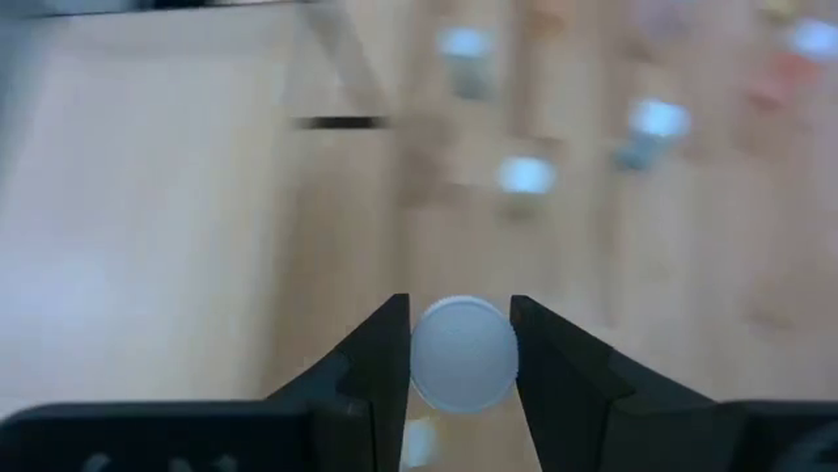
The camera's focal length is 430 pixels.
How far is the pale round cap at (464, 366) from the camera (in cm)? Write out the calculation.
Actual size ≈ 2.7 cm
Opposite edges: (464, 296), (464, 413)
Apparent size = 413 - 296 = 117 px
Depth = focal length × actual size / apparent size = 430 × 2.7 / 117 = 9.9 cm
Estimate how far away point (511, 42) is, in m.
0.388
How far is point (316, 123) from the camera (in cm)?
40.1
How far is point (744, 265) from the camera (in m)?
0.310
